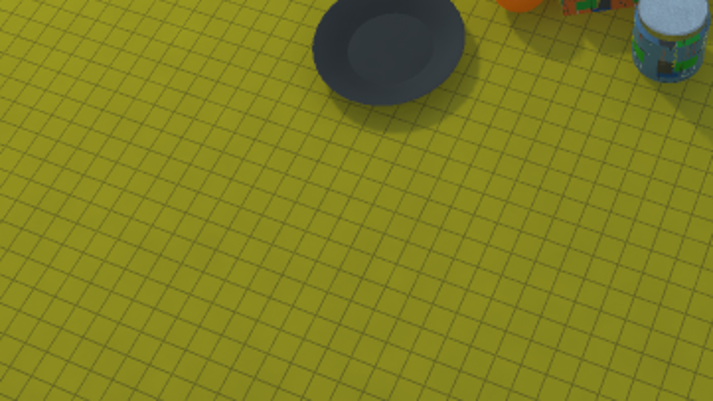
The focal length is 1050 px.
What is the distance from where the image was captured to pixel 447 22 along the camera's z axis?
1.317 metres

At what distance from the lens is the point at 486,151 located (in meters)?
1.239

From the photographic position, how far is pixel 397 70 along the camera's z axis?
4.296 feet

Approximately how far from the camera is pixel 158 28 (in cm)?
141.2

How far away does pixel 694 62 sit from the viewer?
3.933ft
